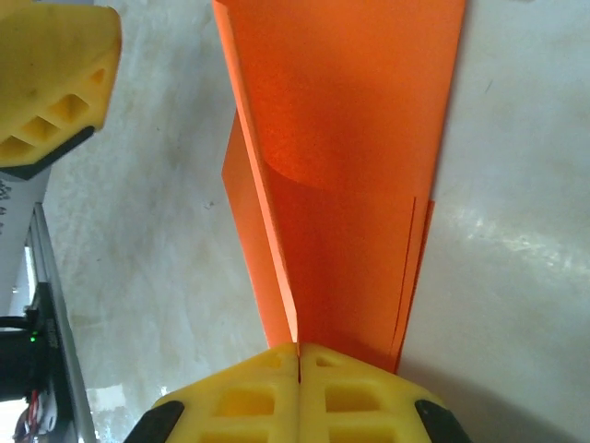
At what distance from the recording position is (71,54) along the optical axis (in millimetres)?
112

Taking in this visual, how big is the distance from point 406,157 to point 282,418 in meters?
0.07

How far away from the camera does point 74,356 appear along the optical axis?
0.29m

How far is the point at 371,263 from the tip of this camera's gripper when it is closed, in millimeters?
32

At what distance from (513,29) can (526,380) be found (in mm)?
75

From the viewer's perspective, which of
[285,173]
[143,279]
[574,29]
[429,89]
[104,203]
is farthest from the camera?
[104,203]

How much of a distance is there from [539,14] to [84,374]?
1.059 feet

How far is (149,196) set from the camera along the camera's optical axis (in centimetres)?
22.3

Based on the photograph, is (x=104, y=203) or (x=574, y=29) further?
(x=104, y=203)

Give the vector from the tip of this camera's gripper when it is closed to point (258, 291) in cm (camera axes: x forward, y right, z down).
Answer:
(3.8, -1.4, -1.2)

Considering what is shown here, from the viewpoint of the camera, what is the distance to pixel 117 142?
11.38 inches

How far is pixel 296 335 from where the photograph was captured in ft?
0.32

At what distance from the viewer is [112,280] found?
9.97 inches

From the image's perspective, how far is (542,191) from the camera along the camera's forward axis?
72 mm

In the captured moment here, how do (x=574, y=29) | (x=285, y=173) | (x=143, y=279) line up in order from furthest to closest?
(x=143, y=279)
(x=285, y=173)
(x=574, y=29)

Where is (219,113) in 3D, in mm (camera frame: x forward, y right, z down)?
(173, -36, -54)

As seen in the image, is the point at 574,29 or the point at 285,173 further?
the point at 285,173

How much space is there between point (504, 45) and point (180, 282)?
158 mm

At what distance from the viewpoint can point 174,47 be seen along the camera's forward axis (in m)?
0.23

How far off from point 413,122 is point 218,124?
10.6 centimetres

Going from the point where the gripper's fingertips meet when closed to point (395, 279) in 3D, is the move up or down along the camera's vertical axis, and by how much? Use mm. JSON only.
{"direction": "up", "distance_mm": 22}

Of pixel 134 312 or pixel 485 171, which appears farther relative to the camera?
pixel 134 312

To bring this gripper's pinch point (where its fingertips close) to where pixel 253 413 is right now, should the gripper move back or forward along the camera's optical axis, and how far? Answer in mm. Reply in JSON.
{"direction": "back", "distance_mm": 21}

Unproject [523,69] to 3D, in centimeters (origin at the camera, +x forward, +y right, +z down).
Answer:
(7.8, 5.0, -3.4)

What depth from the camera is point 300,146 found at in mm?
114

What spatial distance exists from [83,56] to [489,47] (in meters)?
0.12

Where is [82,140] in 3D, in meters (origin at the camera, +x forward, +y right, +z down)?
(0.133, -0.079, -0.031)
